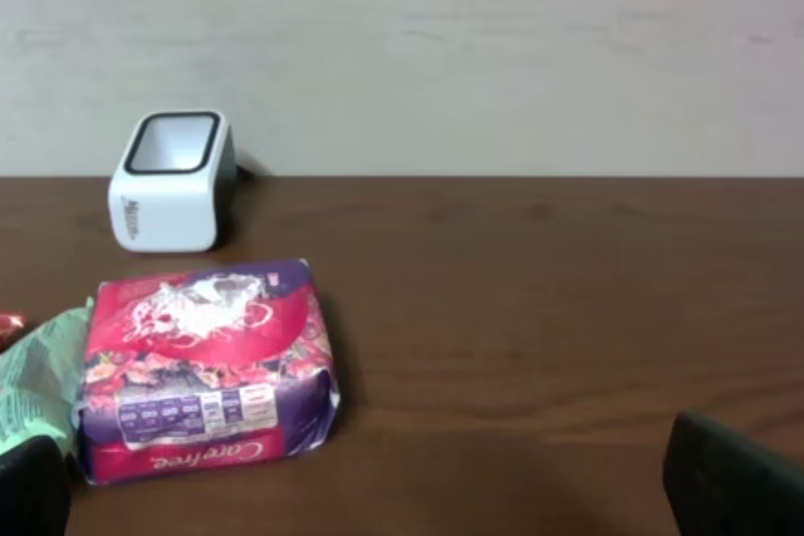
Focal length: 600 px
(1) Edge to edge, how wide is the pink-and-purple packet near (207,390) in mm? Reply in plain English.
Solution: 121 millimeters
